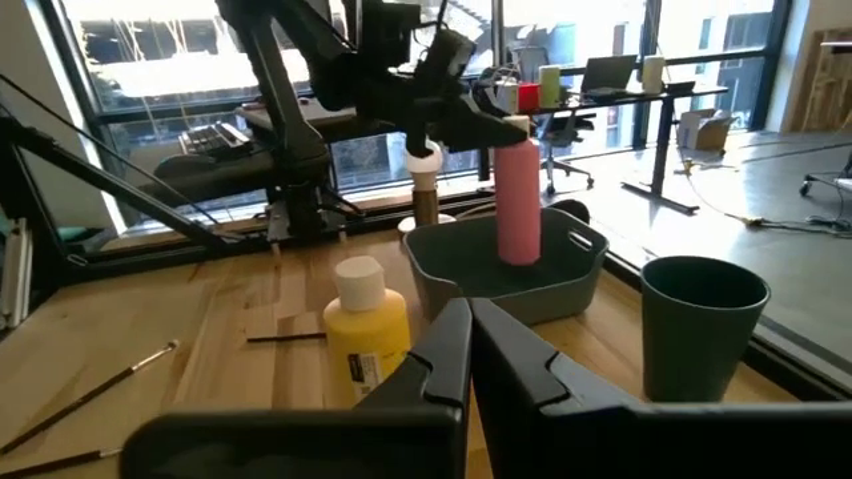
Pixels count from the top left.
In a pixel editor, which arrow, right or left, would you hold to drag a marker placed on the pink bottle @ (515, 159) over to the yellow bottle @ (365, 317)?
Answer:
left
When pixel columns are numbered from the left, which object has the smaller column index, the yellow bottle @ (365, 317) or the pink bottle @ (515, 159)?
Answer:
the yellow bottle
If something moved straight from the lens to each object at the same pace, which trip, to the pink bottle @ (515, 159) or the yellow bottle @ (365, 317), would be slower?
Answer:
the pink bottle
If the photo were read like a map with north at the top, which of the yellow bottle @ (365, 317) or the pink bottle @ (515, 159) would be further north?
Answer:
the pink bottle
